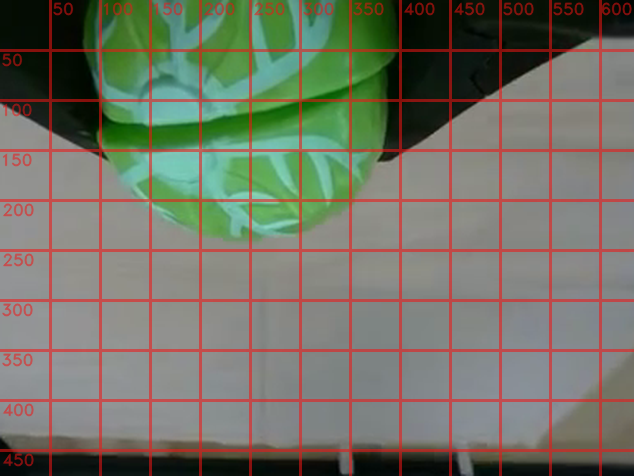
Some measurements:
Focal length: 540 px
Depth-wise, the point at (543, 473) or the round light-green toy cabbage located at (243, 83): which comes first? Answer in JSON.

{"result": "round light-green toy cabbage located at (243, 83)"}

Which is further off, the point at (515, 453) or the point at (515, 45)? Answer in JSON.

{"result": "point at (515, 453)"}

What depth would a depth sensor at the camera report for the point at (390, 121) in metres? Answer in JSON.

{"result_m": 0.086}

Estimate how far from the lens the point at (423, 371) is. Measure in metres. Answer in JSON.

{"result_m": 0.360}

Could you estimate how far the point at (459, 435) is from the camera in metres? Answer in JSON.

{"result_m": 0.446}

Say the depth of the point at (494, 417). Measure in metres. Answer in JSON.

{"result_m": 0.421}

